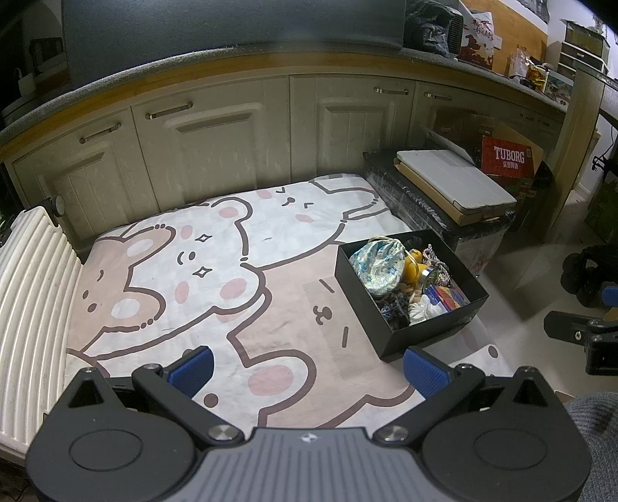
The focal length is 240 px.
I'd like the distance from the camera to the blue floral pouch at pixel x=381, y=265.
(1) 382 mm
(2) 182 mm
(1)
I'd like the distance from the camera to pixel x=175, y=413.
(1) 101 mm
(2) 71 mm
(3) 50 mm
(3)
I'd like the distance from the camera to the black open box at pixel x=421, y=332.
(1) 305 mm
(2) 630 mm
(3) 148 mm
(1)
I'd like the distance from the camera to the bear-print mat at pixel x=216, y=278.
(1) 768 mm
(2) 432 mm
(2)
I'd like the distance from the camera to pixel x=447, y=122.
(1) 407 mm
(2) 234 mm
(3) 708 mm
(3)
I'd like the distance from the camera to pixel x=351, y=132.
(1) 369 mm
(2) 201 mm
(3) 677 mm
(4) 110 mm
(3)
